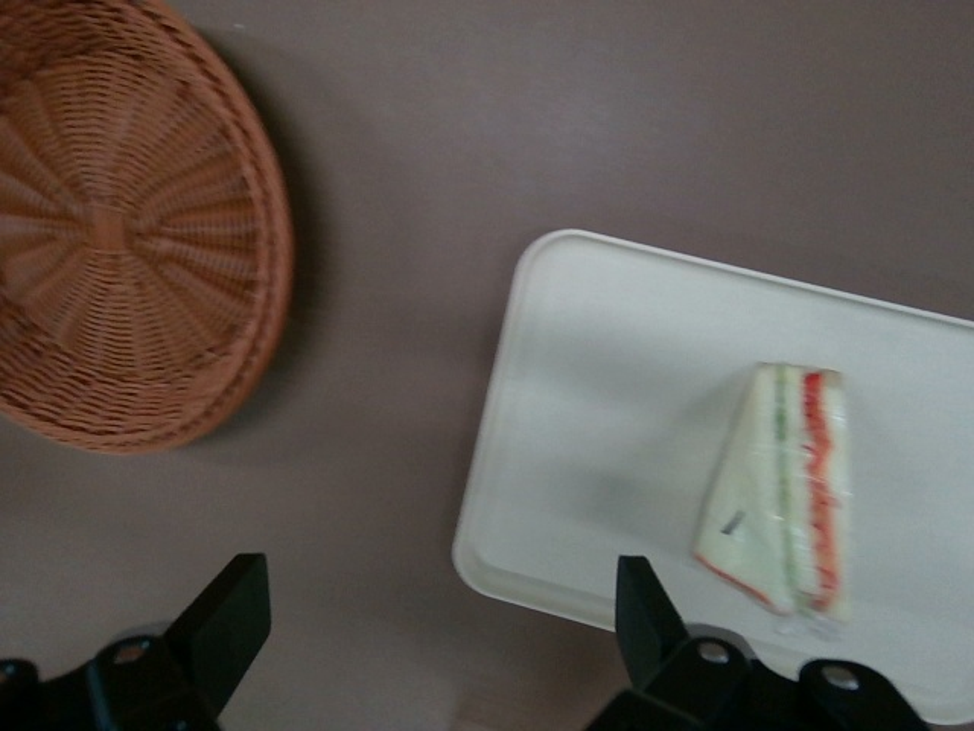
Going by the hand-eye camera, the hand must shift toward the reddish-brown wicker basket near <113, 229> up.
For the fingertips to be even with the cream tray near <607, 411>, the arm must advance 9.0 inches.
Along the gripper's pointing direction, the reddish-brown wicker basket near <113, 229> lies ahead of the fingertips by 10.2 inches.
Distance from the claw tips to the sandwich near <779, 486> is estimated at 10.9 inches.
The side offset from the fingertips to the reddish-brown wicker basket near <113, 229> works out to 9.6 inches left.
